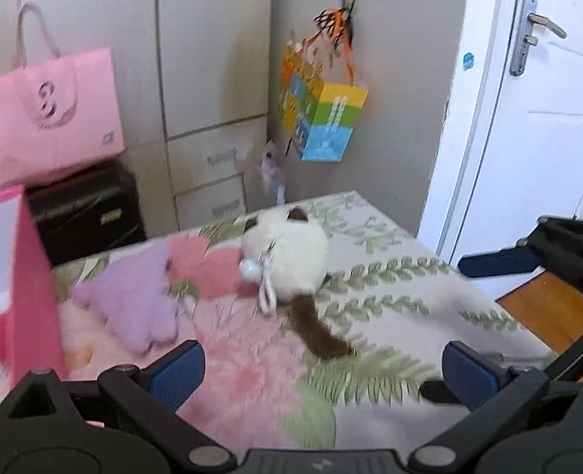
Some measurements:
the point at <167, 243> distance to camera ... 370 mm
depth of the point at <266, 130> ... 1230 mm
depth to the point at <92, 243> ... 788 mm
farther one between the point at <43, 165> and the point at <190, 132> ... the point at <190, 132>
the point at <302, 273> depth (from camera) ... 305 mm
